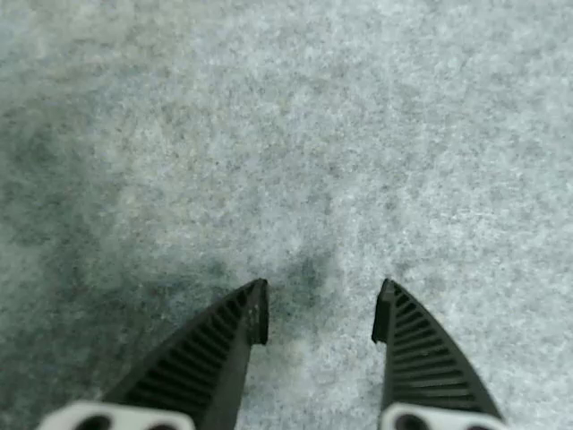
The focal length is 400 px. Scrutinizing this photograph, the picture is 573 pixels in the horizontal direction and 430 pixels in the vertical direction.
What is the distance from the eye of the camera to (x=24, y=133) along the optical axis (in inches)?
5.97

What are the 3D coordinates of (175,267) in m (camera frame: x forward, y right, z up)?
(0.144, -0.043, -0.019)

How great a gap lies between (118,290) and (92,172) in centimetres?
4.5

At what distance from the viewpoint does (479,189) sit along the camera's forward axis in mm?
161

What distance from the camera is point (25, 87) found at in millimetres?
157

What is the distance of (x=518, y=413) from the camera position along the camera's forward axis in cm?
14.0

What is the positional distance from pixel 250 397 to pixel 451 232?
0.095 m

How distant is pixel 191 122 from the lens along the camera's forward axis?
15.8cm

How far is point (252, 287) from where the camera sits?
122 millimetres

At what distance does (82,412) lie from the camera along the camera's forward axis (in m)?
0.070

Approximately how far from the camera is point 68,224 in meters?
0.145

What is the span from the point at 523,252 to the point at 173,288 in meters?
0.132

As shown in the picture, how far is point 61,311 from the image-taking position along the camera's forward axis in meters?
0.136

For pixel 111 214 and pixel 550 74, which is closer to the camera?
pixel 111 214

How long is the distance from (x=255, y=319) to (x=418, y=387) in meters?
0.048

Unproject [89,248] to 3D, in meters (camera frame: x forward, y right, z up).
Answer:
(0.143, -0.073, -0.012)

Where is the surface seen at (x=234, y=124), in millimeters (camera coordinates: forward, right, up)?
(160, -25, 36)

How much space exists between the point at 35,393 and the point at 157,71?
0.403 feet

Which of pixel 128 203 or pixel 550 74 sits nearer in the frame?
pixel 128 203

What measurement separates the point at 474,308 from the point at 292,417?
0.076 meters

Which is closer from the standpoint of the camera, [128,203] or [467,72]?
[128,203]
